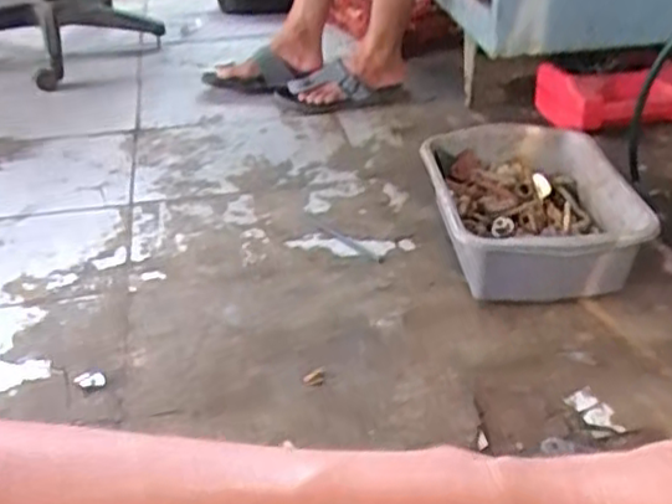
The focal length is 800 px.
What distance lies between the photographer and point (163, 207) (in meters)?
1.182

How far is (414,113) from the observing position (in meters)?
1.365

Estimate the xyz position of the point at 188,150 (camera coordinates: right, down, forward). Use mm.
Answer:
(-243, -166, 1302)

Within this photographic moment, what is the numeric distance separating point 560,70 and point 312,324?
585 mm

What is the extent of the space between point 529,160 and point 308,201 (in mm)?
326

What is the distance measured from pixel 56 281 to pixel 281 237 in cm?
31.2

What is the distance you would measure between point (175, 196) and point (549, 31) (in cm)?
60.0

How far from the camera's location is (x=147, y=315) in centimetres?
102.7

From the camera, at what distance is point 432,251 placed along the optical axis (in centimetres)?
110.1

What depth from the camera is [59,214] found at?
3.819 feet

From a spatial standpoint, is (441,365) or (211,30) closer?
(441,365)

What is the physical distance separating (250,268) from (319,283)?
99mm

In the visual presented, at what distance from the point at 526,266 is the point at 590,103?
0.407 meters

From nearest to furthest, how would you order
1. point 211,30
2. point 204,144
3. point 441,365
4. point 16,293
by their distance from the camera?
point 441,365
point 16,293
point 204,144
point 211,30

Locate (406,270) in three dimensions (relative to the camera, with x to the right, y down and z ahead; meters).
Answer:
(0.094, 0.024, 1.064)

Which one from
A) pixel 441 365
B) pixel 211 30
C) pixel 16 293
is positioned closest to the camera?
pixel 441 365

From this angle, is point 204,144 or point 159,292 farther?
point 204,144

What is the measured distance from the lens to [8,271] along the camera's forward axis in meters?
1.111

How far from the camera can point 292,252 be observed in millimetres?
1112

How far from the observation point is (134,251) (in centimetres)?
110.5

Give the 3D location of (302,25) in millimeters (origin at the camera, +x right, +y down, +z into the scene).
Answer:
(-53, -358, 1254)

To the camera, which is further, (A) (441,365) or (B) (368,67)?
(B) (368,67)

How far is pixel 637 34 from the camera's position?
1.183m
